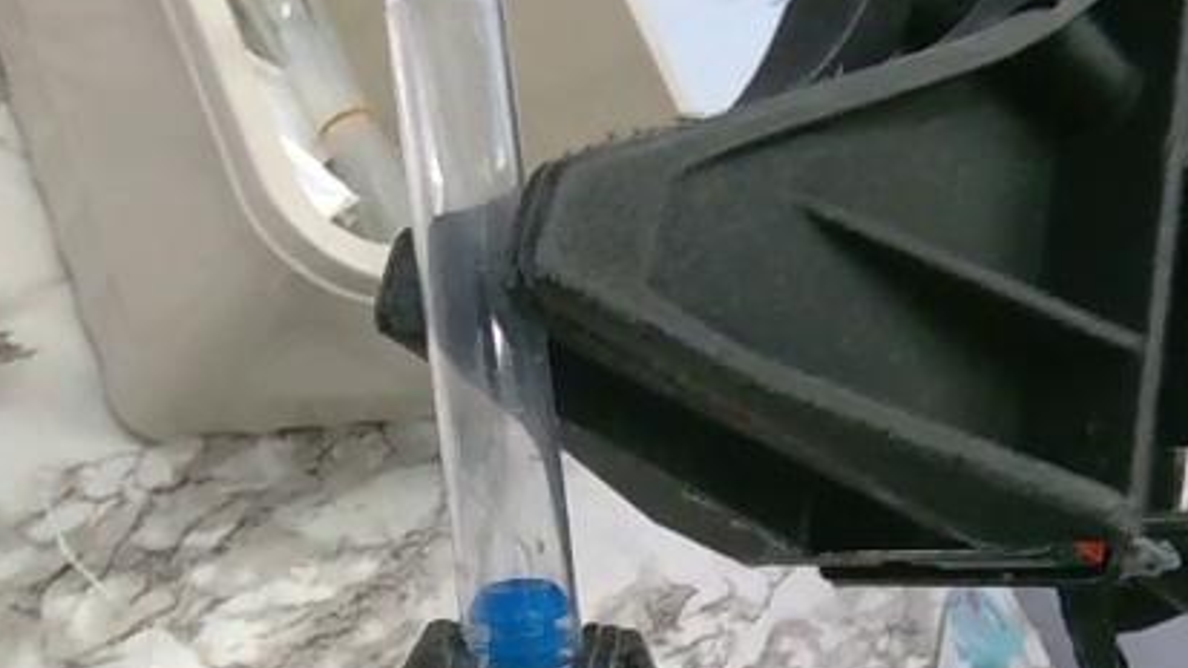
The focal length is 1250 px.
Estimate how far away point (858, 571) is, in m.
0.194
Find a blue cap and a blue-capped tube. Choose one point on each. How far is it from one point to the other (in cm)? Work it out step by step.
Blue cap: at (524, 632), depth ≈ 12.9 cm
Blue-capped tube: at (501, 453), depth ≈ 12.7 cm
Gap across the image ≈ 1.9 cm
Depth gap = 12.9 - 12.7 = 0.2 cm
Total distance = √(gap across the image² + depth gap²) = √(1.9² + 0.2²) = 1.9 cm
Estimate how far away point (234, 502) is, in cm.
43.6
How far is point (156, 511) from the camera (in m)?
0.414
